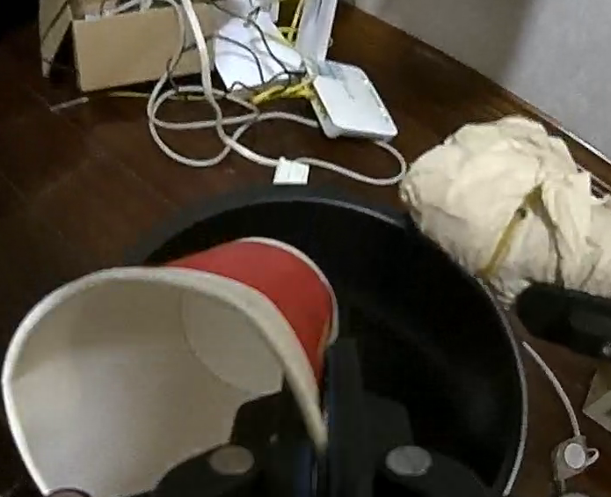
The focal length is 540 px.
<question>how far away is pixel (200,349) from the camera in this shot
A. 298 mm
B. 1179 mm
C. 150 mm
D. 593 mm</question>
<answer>C. 150 mm</answer>
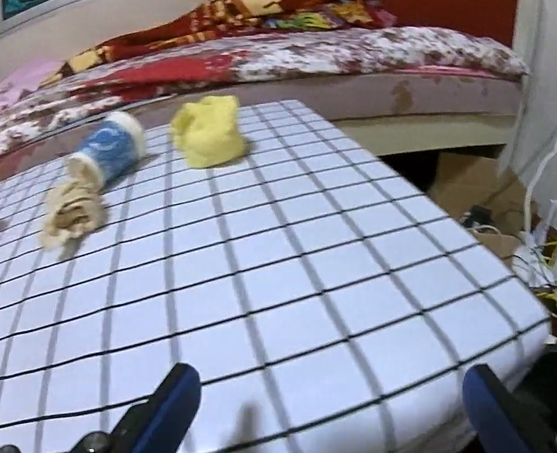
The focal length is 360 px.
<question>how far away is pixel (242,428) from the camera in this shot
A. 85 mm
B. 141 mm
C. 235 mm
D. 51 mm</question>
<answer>B. 141 mm</answer>
